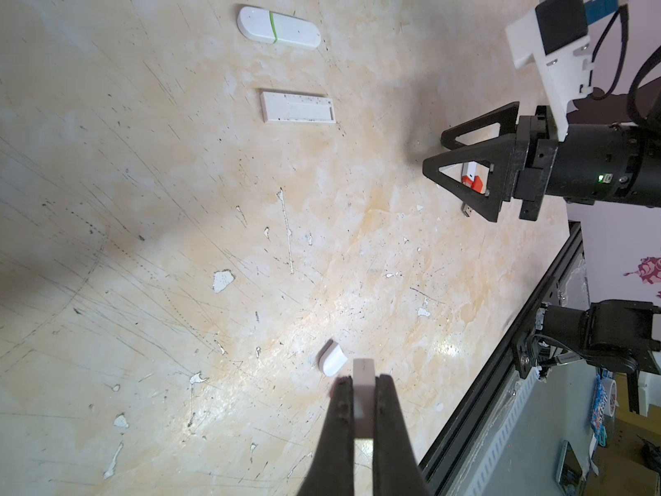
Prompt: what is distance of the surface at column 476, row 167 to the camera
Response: 13.4 inches

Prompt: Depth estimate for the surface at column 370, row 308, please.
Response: 9.8 inches

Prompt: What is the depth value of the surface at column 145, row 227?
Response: 6.2 inches

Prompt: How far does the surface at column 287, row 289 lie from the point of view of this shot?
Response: 8.0 inches

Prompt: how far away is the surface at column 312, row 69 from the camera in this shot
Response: 8.2 inches

